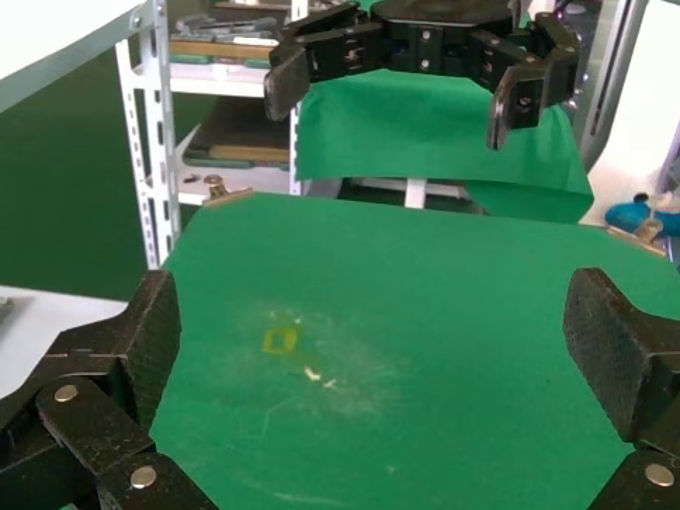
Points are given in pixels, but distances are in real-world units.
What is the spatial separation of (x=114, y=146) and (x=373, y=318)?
7.308 feet

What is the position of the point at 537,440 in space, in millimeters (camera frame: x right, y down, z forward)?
(160, 151, 500)

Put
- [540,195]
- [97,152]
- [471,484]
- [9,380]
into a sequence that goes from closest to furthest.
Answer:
1. [471,484]
2. [9,380]
3. [540,195]
4. [97,152]

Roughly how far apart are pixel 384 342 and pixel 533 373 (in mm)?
139

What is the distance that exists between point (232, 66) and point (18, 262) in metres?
0.92

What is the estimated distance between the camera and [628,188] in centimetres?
186.4

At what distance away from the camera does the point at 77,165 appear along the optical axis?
2388 mm

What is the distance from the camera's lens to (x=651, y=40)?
168.1cm

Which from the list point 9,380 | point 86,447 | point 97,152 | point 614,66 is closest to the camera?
point 86,447

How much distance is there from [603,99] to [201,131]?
4.207 ft

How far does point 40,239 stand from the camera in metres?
1.97

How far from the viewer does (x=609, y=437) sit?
509mm

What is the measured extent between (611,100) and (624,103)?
4.7cm

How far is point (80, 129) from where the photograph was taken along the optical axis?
2.66 m

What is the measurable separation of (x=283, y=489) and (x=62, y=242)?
5.785 feet

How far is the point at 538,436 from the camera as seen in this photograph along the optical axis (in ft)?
1.65

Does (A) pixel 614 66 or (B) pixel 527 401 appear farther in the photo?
(A) pixel 614 66

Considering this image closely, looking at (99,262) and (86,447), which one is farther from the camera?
(99,262)

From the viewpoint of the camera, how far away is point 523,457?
19.17 inches

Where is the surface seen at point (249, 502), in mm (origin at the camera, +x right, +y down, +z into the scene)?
(-65, 176, 436)

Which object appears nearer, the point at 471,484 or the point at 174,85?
the point at 471,484

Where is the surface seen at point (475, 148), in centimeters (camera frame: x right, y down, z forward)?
(28.9, -22.9, 131.3)

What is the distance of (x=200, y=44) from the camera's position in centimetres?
162.1
